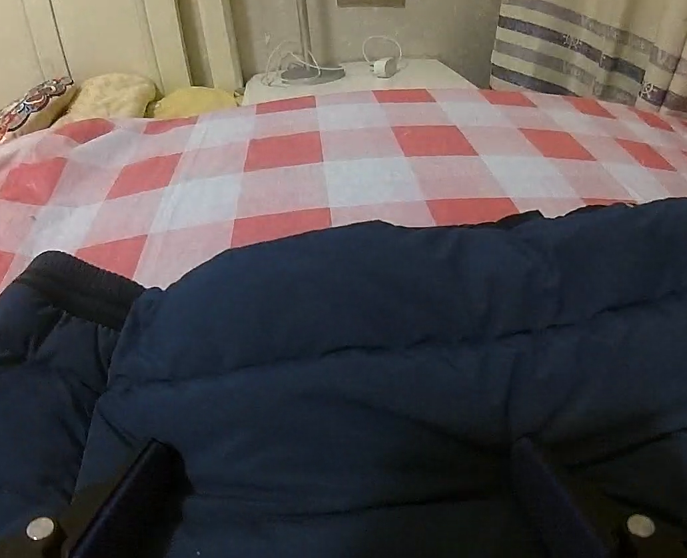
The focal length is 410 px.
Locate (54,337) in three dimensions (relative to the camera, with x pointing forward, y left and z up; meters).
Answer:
(0.120, 0.103, -0.018)

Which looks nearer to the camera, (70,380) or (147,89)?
(70,380)

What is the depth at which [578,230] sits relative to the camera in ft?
0.41

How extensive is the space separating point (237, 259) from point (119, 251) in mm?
132

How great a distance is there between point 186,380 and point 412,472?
68mm

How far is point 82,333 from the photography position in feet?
0.41

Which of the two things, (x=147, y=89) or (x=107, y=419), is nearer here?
(x=107, y=419)

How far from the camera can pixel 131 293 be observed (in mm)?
144

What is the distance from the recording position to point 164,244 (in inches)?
8.68

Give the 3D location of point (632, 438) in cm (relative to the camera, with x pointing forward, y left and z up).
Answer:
(8.9, -8.3, -4.2)

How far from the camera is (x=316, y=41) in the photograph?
2.982ft

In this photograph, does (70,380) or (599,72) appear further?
(599,72)

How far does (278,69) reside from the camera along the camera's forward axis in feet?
3.04

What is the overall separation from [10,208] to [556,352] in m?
0.35

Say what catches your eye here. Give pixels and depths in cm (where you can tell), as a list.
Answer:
- white nightstand (361,74): 85.5 cm
- large navy puffer jacket (408,341): 11.2 cm
- white headboard (8,8)
- red-and-white checked cover (341,154): 28.0 cm

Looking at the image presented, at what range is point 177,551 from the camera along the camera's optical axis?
0.249 feet

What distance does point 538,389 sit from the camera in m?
0.10

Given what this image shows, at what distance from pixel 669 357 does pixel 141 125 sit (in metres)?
0.43
